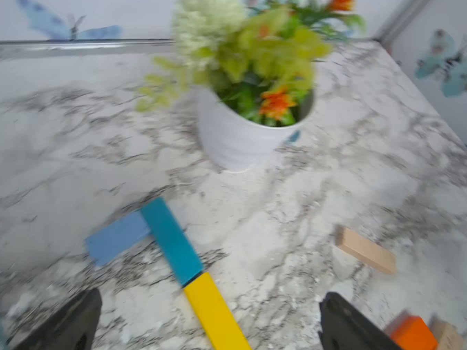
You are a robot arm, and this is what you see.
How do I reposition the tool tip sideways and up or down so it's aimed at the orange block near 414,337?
right by 241 mm / down by 196 mm
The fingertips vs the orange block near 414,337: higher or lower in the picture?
higher
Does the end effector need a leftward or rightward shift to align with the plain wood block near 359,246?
right
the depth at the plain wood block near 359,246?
301 mm
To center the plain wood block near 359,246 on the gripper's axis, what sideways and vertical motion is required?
right by 197 mm / down by 132 mm
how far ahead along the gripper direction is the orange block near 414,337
95 mm
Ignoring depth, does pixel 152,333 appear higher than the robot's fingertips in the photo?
no
